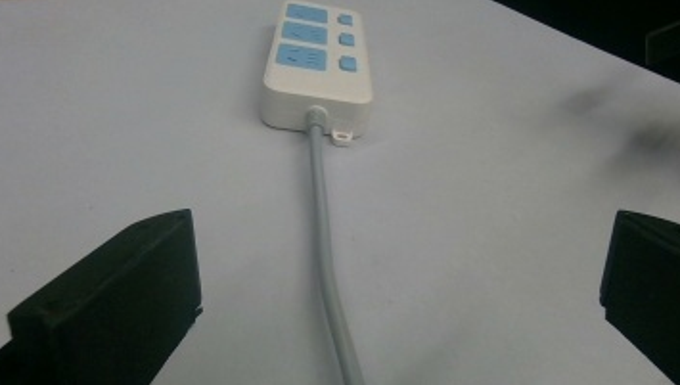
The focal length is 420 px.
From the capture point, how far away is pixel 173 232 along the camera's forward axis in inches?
3.15

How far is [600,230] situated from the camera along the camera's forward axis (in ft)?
0.843

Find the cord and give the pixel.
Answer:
(332, 282)

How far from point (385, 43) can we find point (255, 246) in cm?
28.2

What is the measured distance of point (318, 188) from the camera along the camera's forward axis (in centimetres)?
23.2

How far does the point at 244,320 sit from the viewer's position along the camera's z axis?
0.176 meters

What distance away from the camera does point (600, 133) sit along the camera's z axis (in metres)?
0.354

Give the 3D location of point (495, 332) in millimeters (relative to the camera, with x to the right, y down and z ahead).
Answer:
(73, 66, 191)

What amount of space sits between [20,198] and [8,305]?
0.199ft

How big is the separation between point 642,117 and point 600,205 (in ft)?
0.597

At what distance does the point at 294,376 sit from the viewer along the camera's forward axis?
0.533ft

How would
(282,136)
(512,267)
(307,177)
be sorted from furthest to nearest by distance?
(282,136) > (307,177) > (512,267)

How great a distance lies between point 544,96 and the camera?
0.388 m

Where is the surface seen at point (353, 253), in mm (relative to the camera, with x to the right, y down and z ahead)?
(7, 31, 212)

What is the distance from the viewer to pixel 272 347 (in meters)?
0.170

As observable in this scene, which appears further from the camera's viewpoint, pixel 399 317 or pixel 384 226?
pixel 384 226

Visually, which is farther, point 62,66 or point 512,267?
point 62,66

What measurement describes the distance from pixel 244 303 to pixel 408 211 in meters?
0.108
